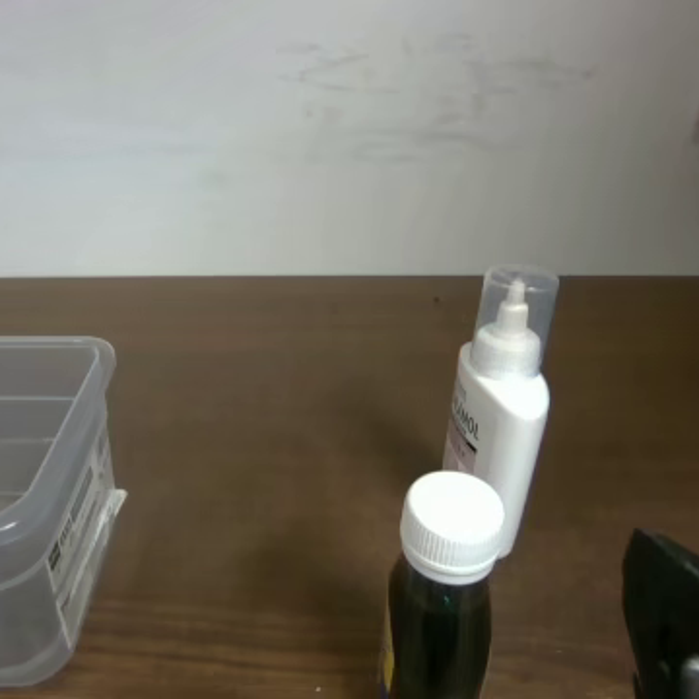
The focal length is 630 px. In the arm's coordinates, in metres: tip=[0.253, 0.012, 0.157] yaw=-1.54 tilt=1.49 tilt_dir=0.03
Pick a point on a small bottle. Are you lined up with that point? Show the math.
Small bottle: pixel (437, 622)
Spot straight below the gripper: below the picture
Error right in the picture ≈ 0.049 m
Error up in the picture ≈ 0.062 m
Picture right, in the arm's axes = (cos(yaw), sin(yaw)) = (cos(-1.54), sin(-1.54)) = (0.031, -1.000)
Picture up, in the arm's axes = (-sin(yaw), cos(yaw)) = (1.000, 0.031)
Move = error right × picture right + error up × picture up = 0.049 × (0.031, -1.000) + 0.062 × (1.000, 0.031) = (0.064, -0.047) m
New position = tip + move = (0.253, 0.012) + (0.064, -0.047) = (0.317, -0.035) m
Distance to move = √(0.064² + (-0.047)²) = 0.079 m
Lined up (within 0.02 m)? 0.079 ≥ 0.02, so no
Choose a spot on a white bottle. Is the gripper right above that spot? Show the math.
White bottle: pixel (501, 397)
Spot straight below the gripper: below the picture
Error right in the picture ≈ 0.096 m
Error up in the picture ≈ 0.157 m
Picture right, in the arm's axes = (cos(yaw), sin(yaw)) = (cos(-1.54), sin(-1.54)) = (0.031, -1.000)
Picture up, in the arm's axes = (-sin(yaw), cos(yaw)) = (1.000, 0.031)
Move = error right × picture right + error up × picture up = 0.096 × (0.031, -1.000) + 0.157 × (1.000, 0.031) = (0.160, -0.091) m
New position = tip + move = (0.253, 0.012) + (0.160, -0.091) = (0.413, -0.079) m
Distance to move = √(0.160² + (-0.091)²) = 0.184 m
Lined up (within 0.02 m)? 0.184 ≥ 0.02, so no
